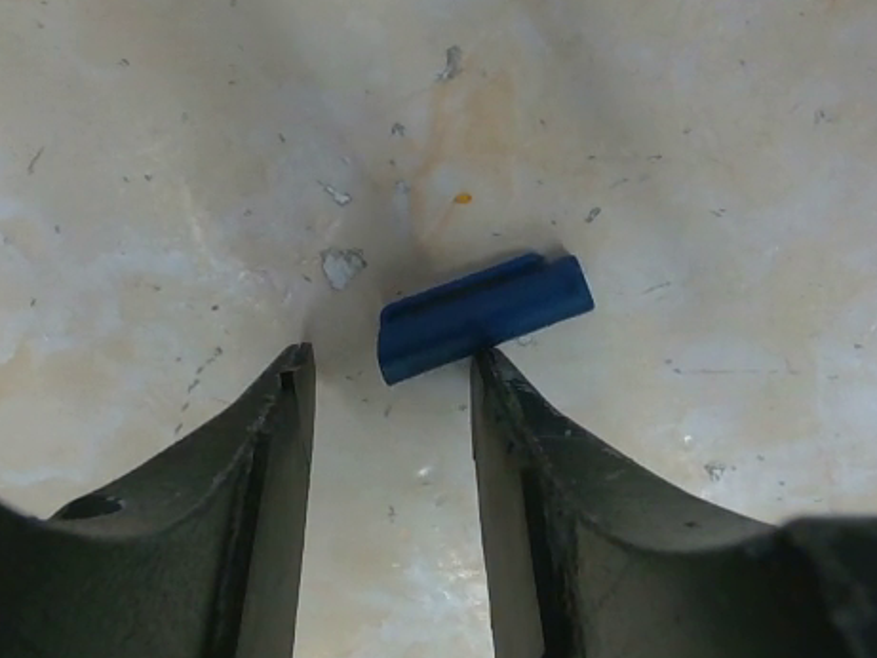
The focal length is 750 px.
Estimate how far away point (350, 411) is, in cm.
15.8
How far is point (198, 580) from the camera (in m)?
0.06
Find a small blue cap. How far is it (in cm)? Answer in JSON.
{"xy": [486, 316], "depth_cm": 13.7}
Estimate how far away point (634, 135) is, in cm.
12.9
